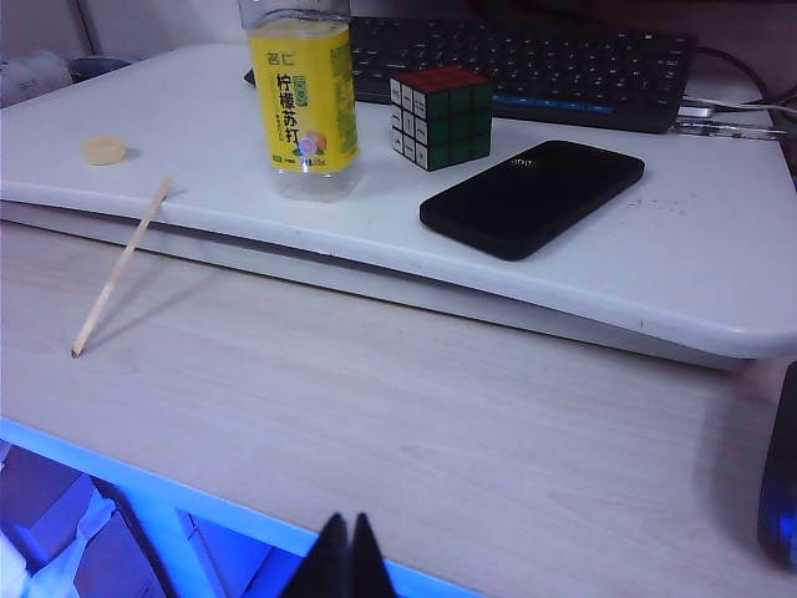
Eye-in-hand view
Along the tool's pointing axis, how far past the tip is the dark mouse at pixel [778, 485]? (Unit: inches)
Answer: 3.6 in more.
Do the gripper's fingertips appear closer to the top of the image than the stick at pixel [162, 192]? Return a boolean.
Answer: False.
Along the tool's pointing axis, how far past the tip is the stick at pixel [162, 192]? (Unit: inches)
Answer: 12.8 in more.
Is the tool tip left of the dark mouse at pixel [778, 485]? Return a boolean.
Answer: true
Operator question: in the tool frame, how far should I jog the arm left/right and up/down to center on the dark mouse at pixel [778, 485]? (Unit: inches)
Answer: Go 6.0 in right and 3.8 in down.
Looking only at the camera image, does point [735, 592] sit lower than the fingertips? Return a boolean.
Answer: True.
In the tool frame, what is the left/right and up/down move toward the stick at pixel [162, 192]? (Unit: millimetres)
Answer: Shift 174 mm left and 69 mm down.
